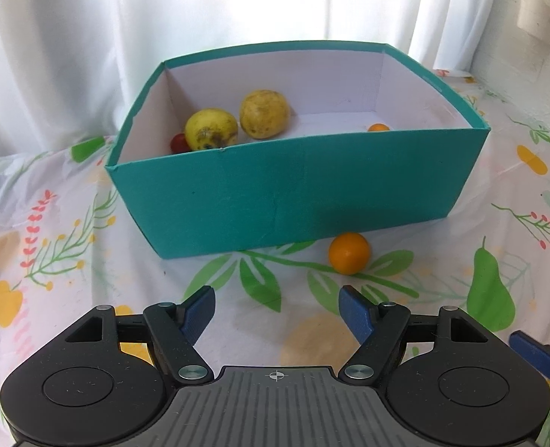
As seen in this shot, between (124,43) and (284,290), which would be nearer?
(284,290)

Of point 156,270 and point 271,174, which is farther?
point 156,270

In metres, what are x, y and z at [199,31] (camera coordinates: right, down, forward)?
(-0.102, -0.258, 0.303)

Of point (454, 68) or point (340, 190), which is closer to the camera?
point (340, 190)

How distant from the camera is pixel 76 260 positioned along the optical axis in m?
0.234

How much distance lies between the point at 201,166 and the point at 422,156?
0.149 meters

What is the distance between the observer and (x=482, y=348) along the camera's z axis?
0.190 ft

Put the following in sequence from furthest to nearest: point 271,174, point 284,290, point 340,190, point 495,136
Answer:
point 495,136 > point 284,290 > point 340,190 > point 271,174

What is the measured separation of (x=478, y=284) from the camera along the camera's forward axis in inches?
7.96

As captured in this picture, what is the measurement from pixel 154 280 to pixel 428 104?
1.048 ft

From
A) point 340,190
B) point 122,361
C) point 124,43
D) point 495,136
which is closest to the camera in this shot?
point 122,361

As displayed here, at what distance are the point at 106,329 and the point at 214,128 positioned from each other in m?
0.237

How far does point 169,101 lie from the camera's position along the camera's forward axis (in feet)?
1.010

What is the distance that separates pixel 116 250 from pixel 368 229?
0.236m

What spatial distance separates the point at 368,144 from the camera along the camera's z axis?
0.529 ft

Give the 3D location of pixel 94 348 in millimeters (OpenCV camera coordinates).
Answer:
(-52, 36, 63)

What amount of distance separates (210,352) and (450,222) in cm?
25.0

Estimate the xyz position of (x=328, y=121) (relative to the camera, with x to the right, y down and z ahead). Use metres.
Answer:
(0.071, -0.136, 0.353)

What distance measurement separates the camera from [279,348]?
186 mm

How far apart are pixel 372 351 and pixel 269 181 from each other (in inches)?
5.00

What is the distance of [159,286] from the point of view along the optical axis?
21.7 cm

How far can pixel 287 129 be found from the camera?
1.123 ft

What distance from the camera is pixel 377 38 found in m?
0.389
